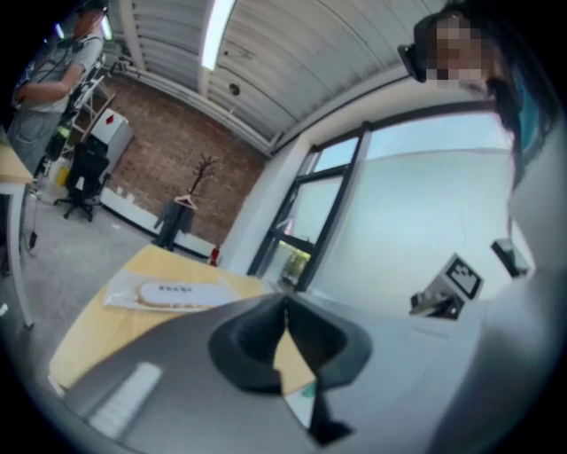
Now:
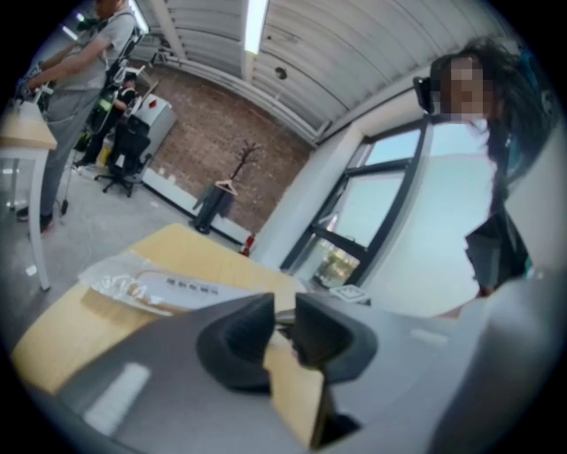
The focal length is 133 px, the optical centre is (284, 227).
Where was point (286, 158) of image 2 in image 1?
[242, 169]
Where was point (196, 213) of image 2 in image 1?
[158, 231]
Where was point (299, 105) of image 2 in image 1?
[252, 117]
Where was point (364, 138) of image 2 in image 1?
[312, 147]
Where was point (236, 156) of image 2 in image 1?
[194, 170]
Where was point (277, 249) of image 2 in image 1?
[242, 257]
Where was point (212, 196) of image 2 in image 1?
[172, 213]
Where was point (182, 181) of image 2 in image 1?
[141, 199]
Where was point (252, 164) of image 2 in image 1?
[209, 177]
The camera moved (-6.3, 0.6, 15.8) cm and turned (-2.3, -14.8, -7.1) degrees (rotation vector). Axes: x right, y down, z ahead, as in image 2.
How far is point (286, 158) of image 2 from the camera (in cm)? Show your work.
In image 1: (242, 169)
Lens distortion: small
Corrected for the turn = (242, 169) rotated by (2.3, 14.8, 7.1) degrees = (285, 162)
Shift in y = 162 - 158 = 4 px, too small to triangulate
Depth ≈ 249.8 cm
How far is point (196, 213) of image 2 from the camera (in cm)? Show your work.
In image 1: (158, 231)
Lens distortion: too large to triangulate
Depth ≈ 229.4 cm
